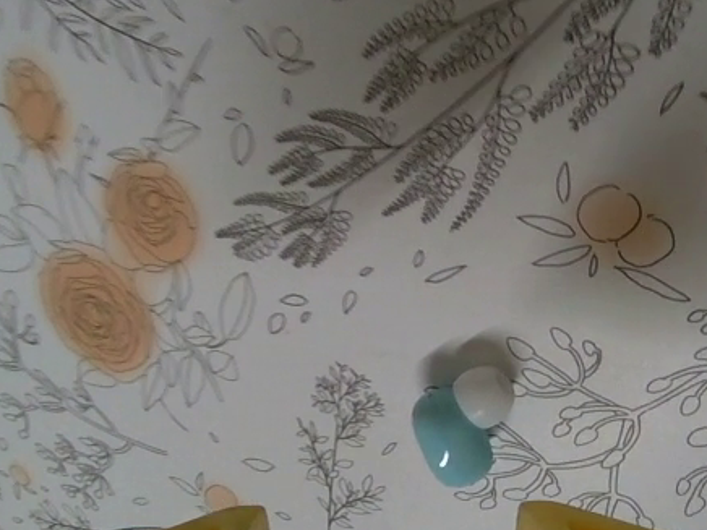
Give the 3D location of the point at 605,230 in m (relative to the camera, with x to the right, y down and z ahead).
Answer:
(0.044, -0.006, 0.109)

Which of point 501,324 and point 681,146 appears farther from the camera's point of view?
point 501,324

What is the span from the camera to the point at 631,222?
10.7 centimetres

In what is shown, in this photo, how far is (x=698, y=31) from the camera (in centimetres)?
9.3

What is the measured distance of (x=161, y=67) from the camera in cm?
13.7

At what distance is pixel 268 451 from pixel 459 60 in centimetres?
11.2

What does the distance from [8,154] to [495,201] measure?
0.128 meters

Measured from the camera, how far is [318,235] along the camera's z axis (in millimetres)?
136

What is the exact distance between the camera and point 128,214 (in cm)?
15.8

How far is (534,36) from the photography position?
103 millimetres

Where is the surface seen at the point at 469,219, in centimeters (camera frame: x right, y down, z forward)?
(2.2, -0.9, 12.0)

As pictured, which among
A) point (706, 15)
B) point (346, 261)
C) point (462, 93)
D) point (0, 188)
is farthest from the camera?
point (0, 188)

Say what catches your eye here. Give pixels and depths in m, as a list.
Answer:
- blue earbud [449, 436]: 0.126 m
- table [106, 64]: 0.143 m

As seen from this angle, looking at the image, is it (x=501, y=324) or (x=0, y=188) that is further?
(x=0, y=188)

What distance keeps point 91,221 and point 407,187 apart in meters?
0.088

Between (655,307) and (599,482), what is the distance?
0.043 metres

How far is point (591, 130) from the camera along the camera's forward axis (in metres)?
0.104

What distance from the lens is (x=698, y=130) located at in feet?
0.319
